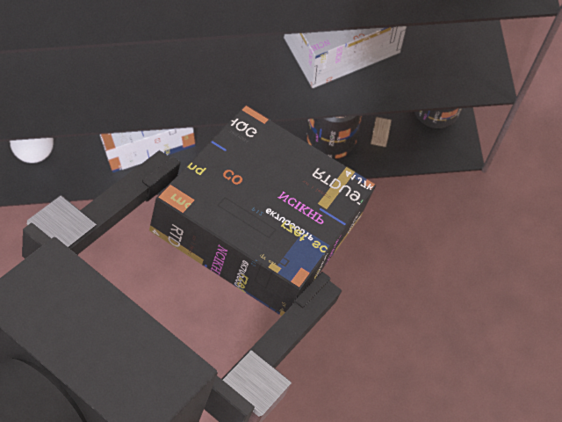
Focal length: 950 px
The distance between the lens and the spot at pixel 317,337 is 123.5 cm.
The camera is separated from the box at 261,209 by 44.8 cm.
Comparing the spot at pixel 262,399 and the spot at pixel 489,212, the more distant object is the spot at pixel 489,212.
Relative to the camera, the spot at pixel 502,277 sits at a depth of 127.3 cm.
The spot at pixel 251,294 appears at a camera distance of 44.8 cm.
The camera sees the spot at pixel 308,217 at a depth of 45.2 cm.
The estimated distance from the box at 261,209 to the spot at pixel 251,294 is 4.0 cm.
The spot at pixel 212,43 sits 118.7 cm from the camera.
